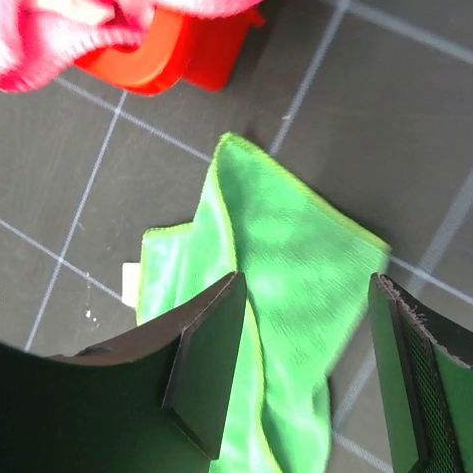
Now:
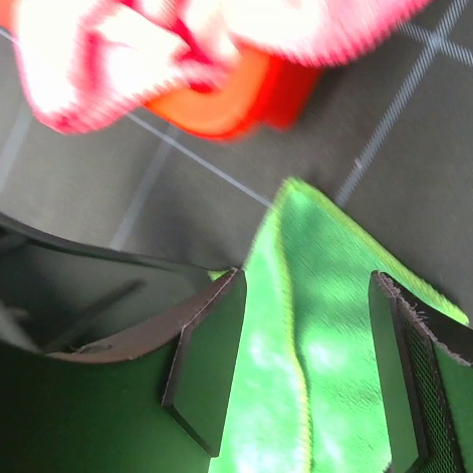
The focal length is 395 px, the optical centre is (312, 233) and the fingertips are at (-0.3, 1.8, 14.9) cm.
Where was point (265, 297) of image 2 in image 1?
[213, 242]
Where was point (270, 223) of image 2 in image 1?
[213, 177]
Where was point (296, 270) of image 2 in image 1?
[240, 217]
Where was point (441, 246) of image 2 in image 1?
[362, 183]
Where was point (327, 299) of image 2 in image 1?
[268, 240]
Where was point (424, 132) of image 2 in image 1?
[340, 84]
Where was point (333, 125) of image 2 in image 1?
[261, 84]
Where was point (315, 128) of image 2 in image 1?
[245, 88]
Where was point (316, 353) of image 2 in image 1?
[261, 288]
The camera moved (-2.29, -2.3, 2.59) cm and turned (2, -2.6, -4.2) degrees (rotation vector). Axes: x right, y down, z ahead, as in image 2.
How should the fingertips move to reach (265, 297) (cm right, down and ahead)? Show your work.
Same point in image 1: (213, 242)
Lens distortion: small
With the camera's turn undone = (213, 242) rotated by (-2, 2.6, 4.2) degrees = (231, 249)
Shift in y = 249 − 297 = -48 px
Pixels from centre = 249 − 233 = 16 px
Depth = (focal length × move down − pixels from centre × move ahead) ÷ shift = (395 × (-2.3) − 16 × 2.59) ÷ (-48) = (-908.5 − 41.44) ÷ (-48) = -949.94 ÷ (-48) = 19.8 cm
Right of the camera = (x − centre x) × depth ÷ focal length = (265 − 312) × 19.8 ÷ 395 = -2.4 cm
Down from the camera = (y − centre y) × depth ÷ focal length = (297 − 233) × 19.8 ÷ 395 = 3.2 cm
Offset = (right, down, depth) − fingertips = (-2.4, 3.2, 19.8) − (-0.3, 1.8, 14.9) = (-2.1, 1.4, 4.9) cm
If I closed now, would that point be between the fingertips? no
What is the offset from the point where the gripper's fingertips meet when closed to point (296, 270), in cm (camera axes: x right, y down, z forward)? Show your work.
Same point in image 1: (240, 217)
Lens distortion: small
With the camera's turn undone = (240, 217) rotated by (-2, 2.6, 4.2) degrees = (259, 226)
Shift in y = 226 − 270 = -44 px
Pixels from centre = 226 − 233 = -7 px
Depth = (focal length × move down − pixels from centre × move ahead) ÷ shift = (395 × (-2.3) − (-7) × 2.59) ÷ (-44) = (-908.5 − (-18.13)) ÷ (-44) = -890.37 ÷ (-44) = 20.2 cm
Right of the camera = (x − centre x) × depth ÷ focal length = (296 − 312) × 20.2 ÷ 395 = -0.8 cm
Down from the camera = (y − centre y) × depth ÷ focal length = (270 − 233) × 20.2 ÷ 395 = 1.9 cm
Offset = (right, down, depth) − fingertips = (-0.8, 1.9, 20.2) − (-0.3, 1.8, 14.9) = (-0.5, 0.1, 5.3) cm
If I closed now, would that point be between the fingertips? no
